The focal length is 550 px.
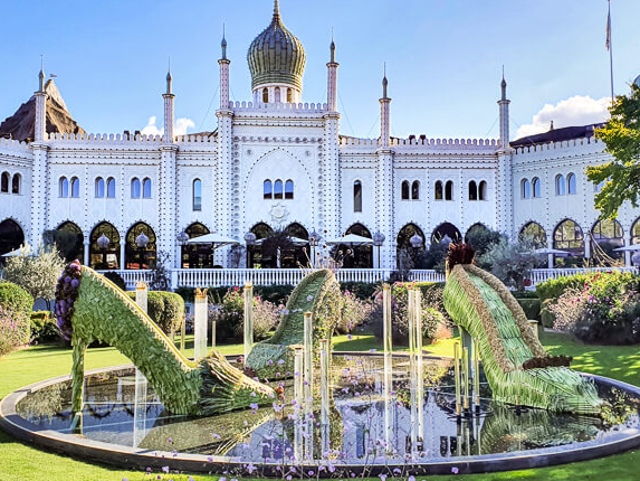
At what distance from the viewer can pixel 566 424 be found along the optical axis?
6110mm

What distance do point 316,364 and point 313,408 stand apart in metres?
3.65

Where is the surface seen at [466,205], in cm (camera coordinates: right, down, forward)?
(953, -229, 3651)

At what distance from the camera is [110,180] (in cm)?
3382

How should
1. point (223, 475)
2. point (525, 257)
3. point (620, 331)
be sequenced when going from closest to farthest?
point (223, 475), point (620, 331), point (525, 257)

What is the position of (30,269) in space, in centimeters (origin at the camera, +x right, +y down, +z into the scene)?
(-1159, 114, 2161)

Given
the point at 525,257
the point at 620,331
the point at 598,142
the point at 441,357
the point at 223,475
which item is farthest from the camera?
the point at 598,142

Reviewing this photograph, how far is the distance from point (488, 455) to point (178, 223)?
30.5 m

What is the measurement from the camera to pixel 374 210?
115 feet

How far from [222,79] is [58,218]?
13.0 m

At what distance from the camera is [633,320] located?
45.1ft

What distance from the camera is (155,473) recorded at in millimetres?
4536

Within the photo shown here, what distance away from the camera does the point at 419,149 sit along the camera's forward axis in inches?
1435

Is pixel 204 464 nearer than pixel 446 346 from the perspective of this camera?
Yes

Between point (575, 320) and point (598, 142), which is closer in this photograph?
point (575, 320)

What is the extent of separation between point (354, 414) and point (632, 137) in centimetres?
1089

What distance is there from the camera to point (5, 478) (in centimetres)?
443

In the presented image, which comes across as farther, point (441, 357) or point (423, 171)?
point (423, 171)

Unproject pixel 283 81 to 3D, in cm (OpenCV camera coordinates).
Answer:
(-247, -1061, 3683)

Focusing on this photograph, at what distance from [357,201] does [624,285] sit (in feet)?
68.5

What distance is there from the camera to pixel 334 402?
727cm

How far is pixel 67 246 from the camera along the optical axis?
31.7 metres

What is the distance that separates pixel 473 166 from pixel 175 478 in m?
34.9
